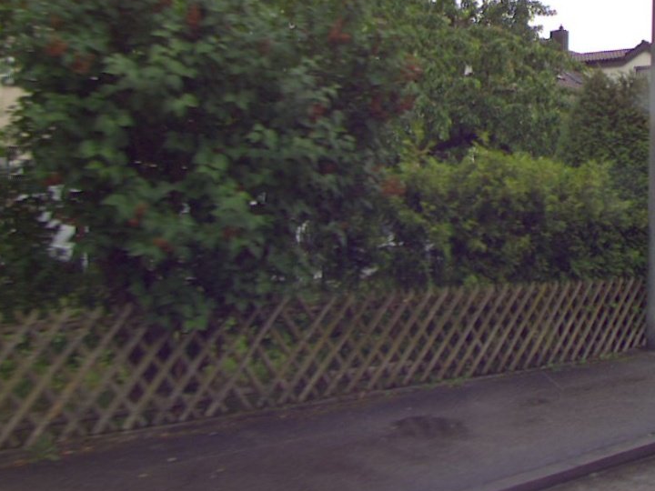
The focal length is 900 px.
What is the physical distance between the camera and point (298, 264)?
6.43 meters

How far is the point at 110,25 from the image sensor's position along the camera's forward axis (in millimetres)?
6236

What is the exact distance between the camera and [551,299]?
8982mm

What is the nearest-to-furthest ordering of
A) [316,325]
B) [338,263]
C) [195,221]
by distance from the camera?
1. [195,221]
2. [316,325]
3. [338,263]

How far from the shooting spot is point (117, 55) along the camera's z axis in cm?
622

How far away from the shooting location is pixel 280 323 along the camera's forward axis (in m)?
7.55

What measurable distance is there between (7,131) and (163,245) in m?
1.47

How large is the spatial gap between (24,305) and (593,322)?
5863 millimetres

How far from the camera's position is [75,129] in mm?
5737

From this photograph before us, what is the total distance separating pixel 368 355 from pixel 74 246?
8.55ft

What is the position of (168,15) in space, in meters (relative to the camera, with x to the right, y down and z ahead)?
(-1.12, -1.59, 6.55)

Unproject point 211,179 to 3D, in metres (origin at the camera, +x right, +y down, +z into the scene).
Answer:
(-0.73, -0.40, 5.84)

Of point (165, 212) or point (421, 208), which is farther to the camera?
point (421, 208)

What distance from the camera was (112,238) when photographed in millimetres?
5982

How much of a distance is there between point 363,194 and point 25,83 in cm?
280

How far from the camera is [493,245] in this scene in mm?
8651

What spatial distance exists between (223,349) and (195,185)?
6.05ft

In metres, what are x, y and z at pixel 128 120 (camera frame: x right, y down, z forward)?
(-1.32, -0.82, 6.23)

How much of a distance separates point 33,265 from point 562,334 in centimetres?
502

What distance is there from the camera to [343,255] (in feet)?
26.1

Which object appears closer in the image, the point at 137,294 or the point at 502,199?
the point at 137,294

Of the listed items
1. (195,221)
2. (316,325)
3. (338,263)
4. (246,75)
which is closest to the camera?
(195,221)

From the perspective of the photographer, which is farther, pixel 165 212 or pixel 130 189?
pixel 130 189
